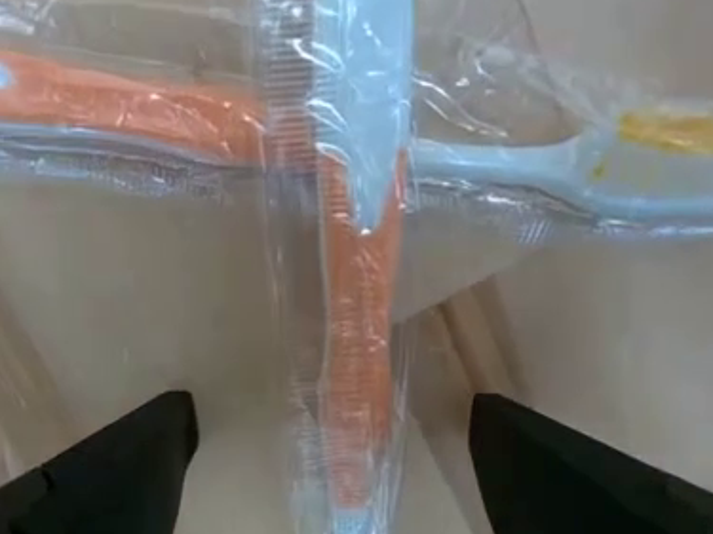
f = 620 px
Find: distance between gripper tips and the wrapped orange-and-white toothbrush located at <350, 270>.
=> The gap is 3.4 centimetres.
